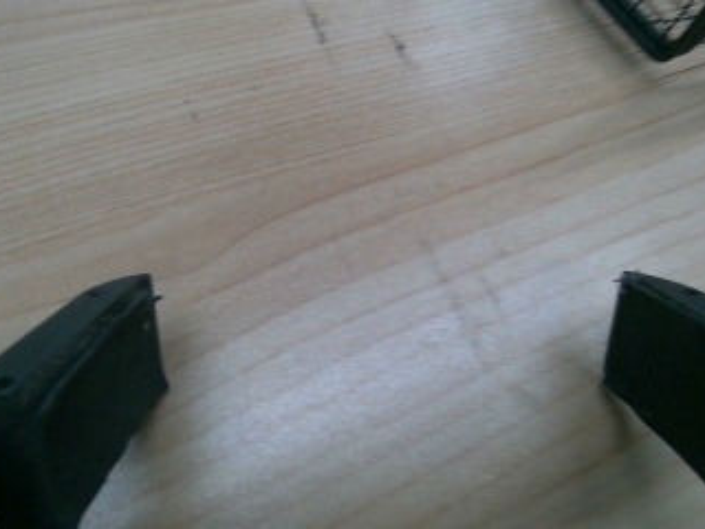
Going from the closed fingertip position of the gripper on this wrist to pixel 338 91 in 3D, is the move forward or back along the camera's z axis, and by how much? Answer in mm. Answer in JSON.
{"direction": "forward", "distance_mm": 21}

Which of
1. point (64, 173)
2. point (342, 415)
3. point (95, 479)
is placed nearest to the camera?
point (95, 479)

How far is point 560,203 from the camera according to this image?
0.122 metres

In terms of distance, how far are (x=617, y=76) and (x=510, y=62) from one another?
0.032 metres

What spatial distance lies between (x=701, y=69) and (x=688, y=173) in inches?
1.69

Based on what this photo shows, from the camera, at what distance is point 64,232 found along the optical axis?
10.9 centimetres

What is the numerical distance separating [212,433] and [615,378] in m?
0.080

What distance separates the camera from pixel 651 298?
0.078 m

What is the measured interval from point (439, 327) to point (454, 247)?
21 millimetres

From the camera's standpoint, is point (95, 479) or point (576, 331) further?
point (576, 331)

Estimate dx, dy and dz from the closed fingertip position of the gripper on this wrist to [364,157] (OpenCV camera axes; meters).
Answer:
(-0.002, -0.035, 0.011)

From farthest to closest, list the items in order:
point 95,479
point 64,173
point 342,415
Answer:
point 64,173 → point 342,415 → point 95,479

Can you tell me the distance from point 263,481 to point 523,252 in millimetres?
76

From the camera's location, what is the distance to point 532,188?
0.405 feet

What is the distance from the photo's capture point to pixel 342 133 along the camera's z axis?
5.03 inches

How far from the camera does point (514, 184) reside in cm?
12.4

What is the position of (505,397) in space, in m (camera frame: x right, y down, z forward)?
(0.031, 0.027, 0.099)

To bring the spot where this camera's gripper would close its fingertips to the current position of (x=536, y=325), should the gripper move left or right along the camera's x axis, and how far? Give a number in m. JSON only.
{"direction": "right", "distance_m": 0.035}

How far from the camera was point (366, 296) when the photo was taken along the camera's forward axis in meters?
0.107

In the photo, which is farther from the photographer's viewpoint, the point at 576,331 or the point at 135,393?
the point at 576,331

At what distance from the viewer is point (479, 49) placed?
0.146m

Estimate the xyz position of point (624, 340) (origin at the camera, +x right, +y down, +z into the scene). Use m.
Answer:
(0.048, 0.013, 0.085)

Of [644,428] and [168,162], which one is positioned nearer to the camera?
[644,428]

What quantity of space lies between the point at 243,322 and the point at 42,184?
0.209ft

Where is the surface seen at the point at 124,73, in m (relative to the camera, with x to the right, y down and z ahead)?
(-0.065, -0.055, 0.134)

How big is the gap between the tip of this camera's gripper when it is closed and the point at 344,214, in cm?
2.1

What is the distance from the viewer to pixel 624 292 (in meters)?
0.084
